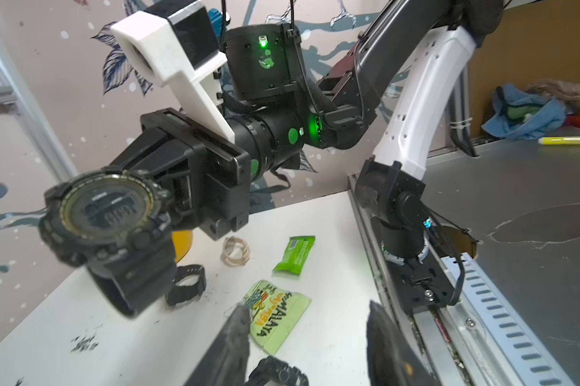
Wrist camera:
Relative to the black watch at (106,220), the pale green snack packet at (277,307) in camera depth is farther.
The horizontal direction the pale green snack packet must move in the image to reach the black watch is left.
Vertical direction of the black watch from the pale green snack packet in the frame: up
